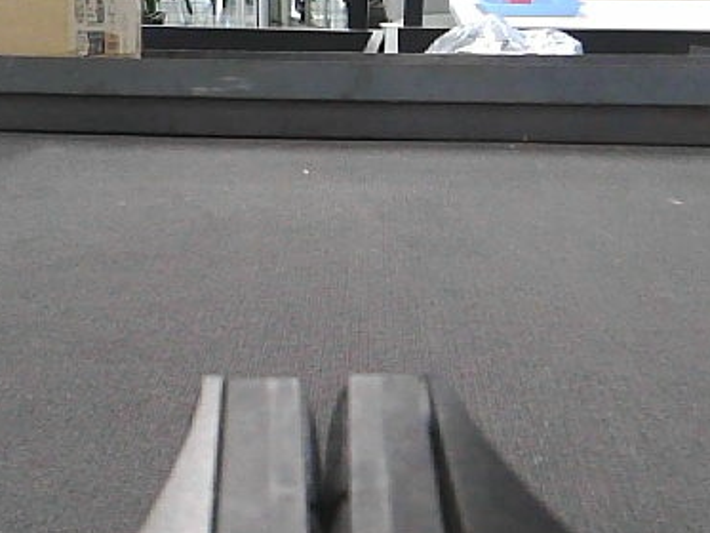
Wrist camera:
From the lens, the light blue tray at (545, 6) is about 213.8 centimeters away.
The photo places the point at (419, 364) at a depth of 49.1 centimeters.
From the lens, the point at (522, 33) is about 163.0 centimeters away.
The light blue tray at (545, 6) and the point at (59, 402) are 190.7 centimeters apart.
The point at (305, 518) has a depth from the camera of 9.1 centimeters.
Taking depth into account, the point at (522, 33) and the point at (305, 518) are 162.5 centimeters apart.
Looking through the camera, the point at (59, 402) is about 44.1 centimeters away.
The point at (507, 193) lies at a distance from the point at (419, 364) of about 29.2 centimeters.
